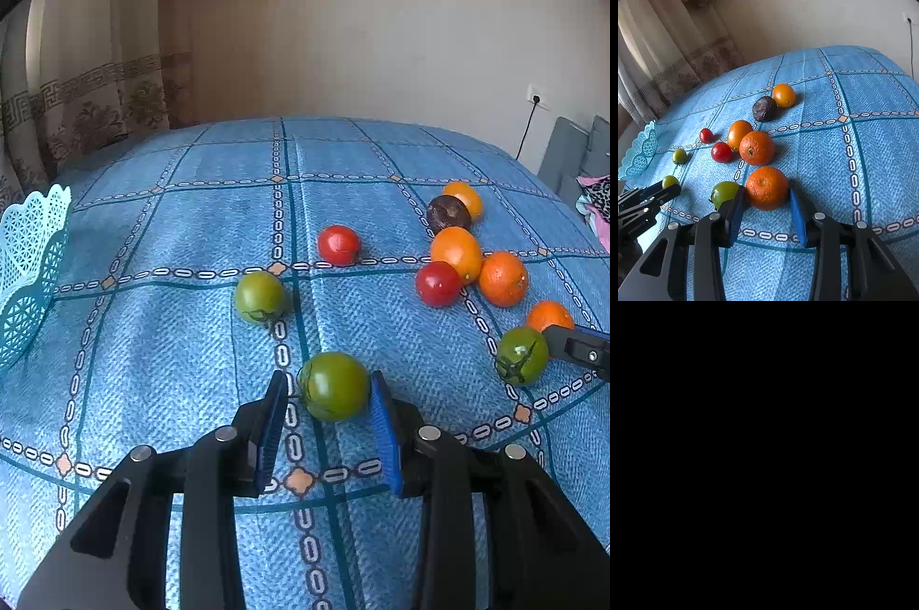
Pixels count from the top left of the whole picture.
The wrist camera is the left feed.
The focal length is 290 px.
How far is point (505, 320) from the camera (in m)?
0.17
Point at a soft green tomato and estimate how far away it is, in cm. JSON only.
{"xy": [335, 385], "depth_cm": 10.9}
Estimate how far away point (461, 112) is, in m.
0.95
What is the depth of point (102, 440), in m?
0.10
